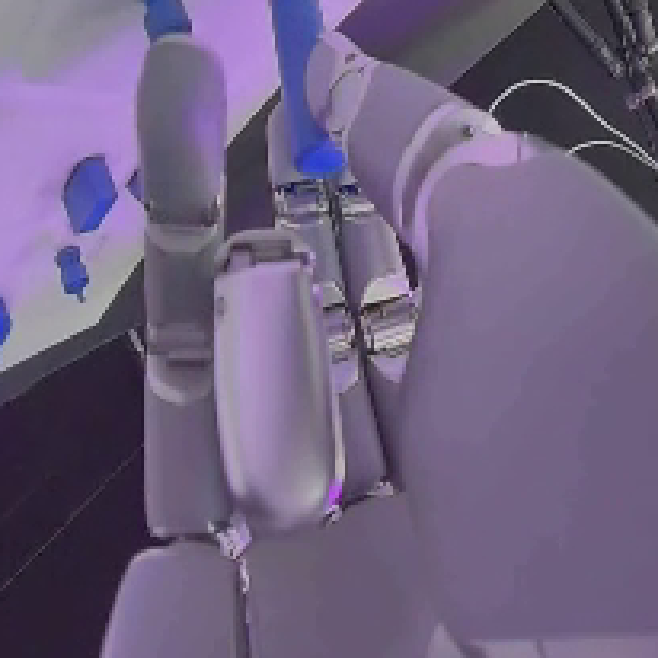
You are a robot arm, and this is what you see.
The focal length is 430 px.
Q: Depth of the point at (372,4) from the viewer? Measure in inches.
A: 8.8 inches
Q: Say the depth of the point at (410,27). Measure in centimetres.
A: 28.9 centimetres
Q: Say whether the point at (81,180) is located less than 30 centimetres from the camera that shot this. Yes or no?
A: Yes
